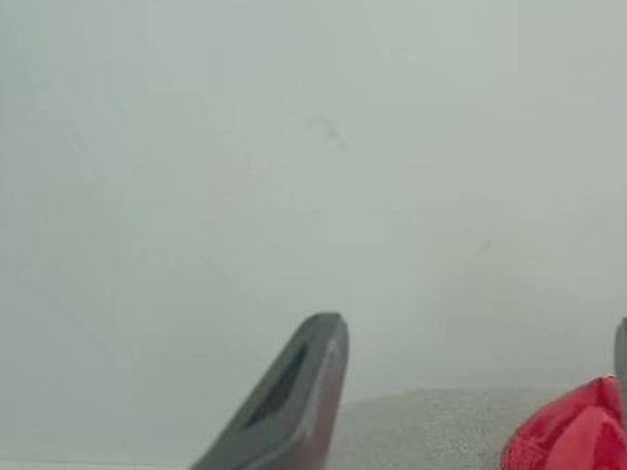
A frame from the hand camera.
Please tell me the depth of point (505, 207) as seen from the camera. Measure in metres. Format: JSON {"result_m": 0.631}
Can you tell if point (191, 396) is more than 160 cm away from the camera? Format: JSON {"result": false}
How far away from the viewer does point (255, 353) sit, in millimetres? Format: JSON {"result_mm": 690}
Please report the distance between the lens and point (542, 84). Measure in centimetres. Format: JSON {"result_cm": 58.8}
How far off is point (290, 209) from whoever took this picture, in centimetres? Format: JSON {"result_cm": 63.7}
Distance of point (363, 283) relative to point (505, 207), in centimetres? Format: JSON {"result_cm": 15.3}
